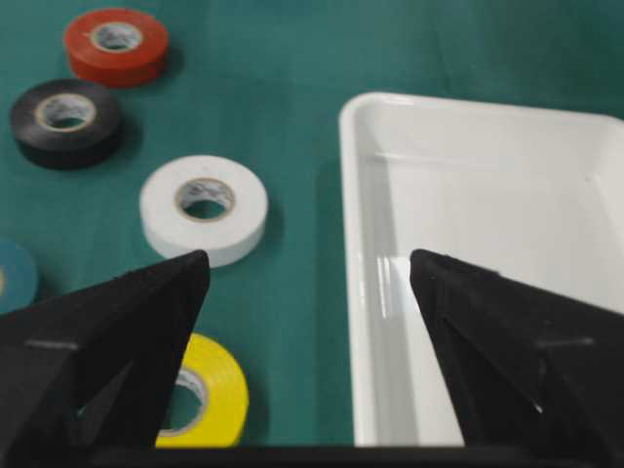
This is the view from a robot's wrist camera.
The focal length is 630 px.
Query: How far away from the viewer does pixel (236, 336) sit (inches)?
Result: Pixel (236, 336) sits 13.6 inches from the camera.
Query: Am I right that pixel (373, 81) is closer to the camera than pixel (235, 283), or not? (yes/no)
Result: no
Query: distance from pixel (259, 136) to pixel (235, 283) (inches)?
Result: The real-world distance between pixel (259, 136) and pixel (235, 283) is approximately 5.0 inches.
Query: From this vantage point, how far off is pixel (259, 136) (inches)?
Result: Relative to the camera, pixel (259, 136) sits at a depth of 17.6 inches.
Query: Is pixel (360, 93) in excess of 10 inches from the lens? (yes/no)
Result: yes
